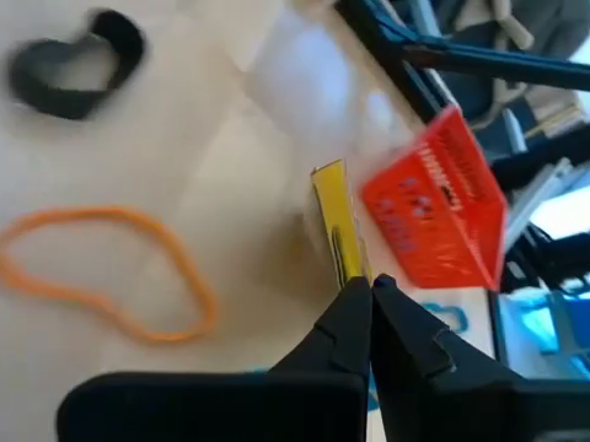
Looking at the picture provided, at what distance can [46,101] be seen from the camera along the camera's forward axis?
0.138 meters

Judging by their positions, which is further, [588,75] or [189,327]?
[588,75]

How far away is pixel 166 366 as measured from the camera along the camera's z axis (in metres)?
0.134

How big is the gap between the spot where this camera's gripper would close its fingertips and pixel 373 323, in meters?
0.024

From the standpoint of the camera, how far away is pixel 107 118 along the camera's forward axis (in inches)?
5.99

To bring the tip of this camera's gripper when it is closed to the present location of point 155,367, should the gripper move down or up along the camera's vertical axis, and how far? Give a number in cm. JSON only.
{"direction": "down", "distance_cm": 2.7}

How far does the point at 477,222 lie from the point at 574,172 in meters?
0.199

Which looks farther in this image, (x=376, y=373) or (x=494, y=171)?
(x=494, y=171)

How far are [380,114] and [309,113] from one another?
0.351 feet

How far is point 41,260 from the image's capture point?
0.394ft

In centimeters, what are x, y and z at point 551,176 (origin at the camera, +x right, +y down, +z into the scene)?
(31.3, -5.5, 46.1)

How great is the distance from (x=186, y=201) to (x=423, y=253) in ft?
0.565

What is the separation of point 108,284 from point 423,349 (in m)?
0.104

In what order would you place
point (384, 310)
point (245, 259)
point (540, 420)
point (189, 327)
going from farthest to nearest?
1. point (245, 259)
2. point (189, 327)
3. point (384, 310)
4. point (540, 420)

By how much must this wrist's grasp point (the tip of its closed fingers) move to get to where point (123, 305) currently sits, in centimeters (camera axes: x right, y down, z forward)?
(-7.4, 0.7, 2.4)

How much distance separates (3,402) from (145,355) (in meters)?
0.037

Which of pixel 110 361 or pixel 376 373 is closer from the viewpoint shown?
pixel 376 373

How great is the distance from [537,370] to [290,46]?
3283 millimetres

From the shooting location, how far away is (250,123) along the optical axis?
21.0 cm

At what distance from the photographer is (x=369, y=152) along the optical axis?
0.297 m

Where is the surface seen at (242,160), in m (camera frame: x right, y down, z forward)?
(-0.025, -0.029, 0.196)

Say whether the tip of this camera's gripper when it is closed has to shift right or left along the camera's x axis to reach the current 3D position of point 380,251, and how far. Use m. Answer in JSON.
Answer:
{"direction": "right", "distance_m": 0.040}

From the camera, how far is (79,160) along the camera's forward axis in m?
0.139

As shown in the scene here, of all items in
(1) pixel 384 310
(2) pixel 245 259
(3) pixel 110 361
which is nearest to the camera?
(1) pixel 384 310

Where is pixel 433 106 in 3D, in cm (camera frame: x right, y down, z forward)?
(14.8, -12.3, 41.4)

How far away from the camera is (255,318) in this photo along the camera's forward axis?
0.167m

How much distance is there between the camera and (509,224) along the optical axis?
460mm
